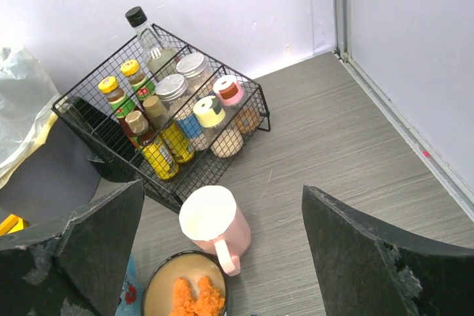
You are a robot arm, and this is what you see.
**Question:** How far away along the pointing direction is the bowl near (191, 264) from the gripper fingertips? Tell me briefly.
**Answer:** 6 cm forward.

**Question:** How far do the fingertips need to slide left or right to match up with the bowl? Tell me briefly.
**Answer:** Estimate: 5 cm to the left.

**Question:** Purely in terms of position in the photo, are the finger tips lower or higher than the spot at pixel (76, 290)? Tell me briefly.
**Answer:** The finger tips are higher in the photo.

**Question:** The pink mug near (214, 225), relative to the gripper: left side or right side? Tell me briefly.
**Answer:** Left, no doubt.

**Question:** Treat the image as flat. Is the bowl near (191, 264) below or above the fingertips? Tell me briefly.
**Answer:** In the image, the bowl near (191, 264) is below the fingertips.

